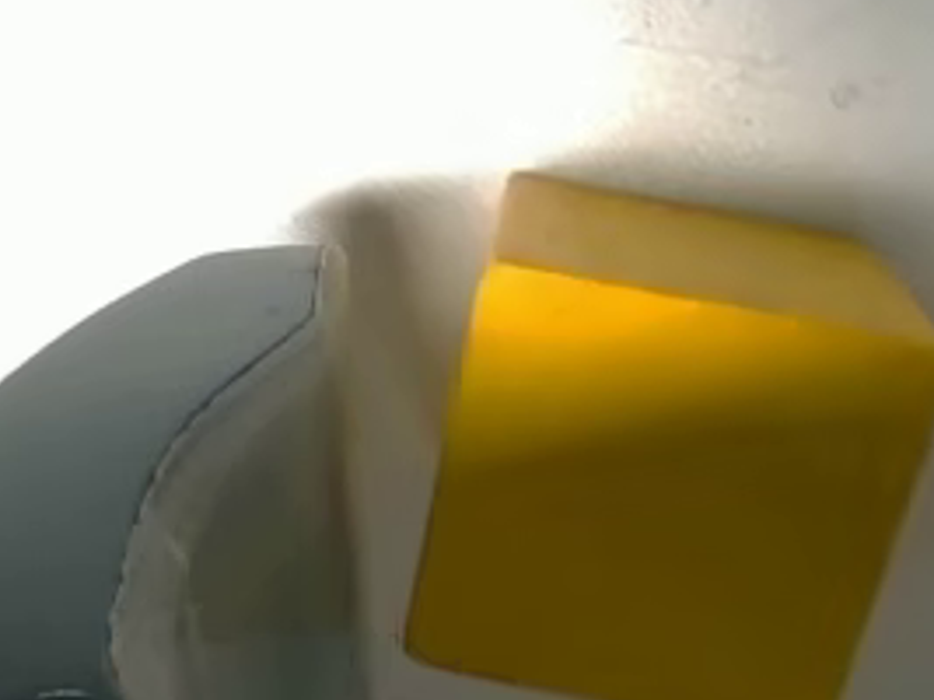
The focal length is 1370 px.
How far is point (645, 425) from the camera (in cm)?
11.1
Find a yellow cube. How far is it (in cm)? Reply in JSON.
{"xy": [697, 400], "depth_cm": 11.0}
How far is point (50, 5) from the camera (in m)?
0.154
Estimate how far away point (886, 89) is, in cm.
14.1
